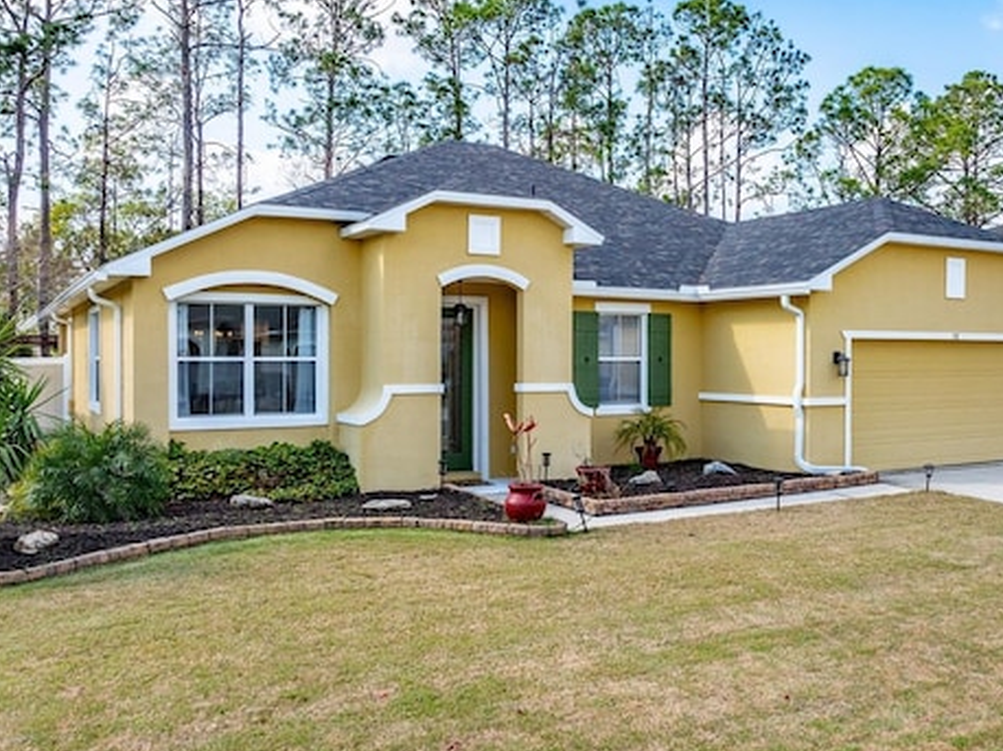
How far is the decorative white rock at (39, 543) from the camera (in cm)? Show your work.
Opposite edges: (15, 550), (57, 533)
Real span: about 40.1 cm
Span in the image = sqrt((57 - 15)^2 + (550 - 533)^2) = 45 px
Focal length: about 890 px
Distance from the camera = focal length * real span / span in the image = 890 * 40.1 / 45 = 793.1 cm
